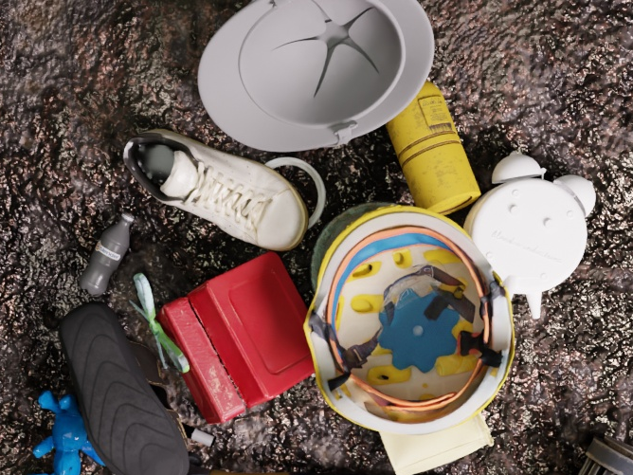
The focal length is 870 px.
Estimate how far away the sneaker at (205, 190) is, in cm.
100.4
